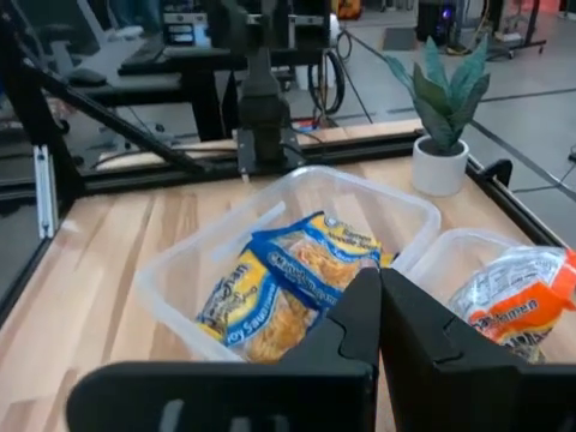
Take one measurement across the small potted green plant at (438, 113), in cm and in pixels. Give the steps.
True span ≈ 25.1 cm
Edges: (434, 43), (444, 195)
Span in pixels = √((444 − 434)² + (195 − 43)²) = 152 px
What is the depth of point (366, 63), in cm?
449.6
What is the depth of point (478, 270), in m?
0.34
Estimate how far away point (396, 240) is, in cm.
51.2
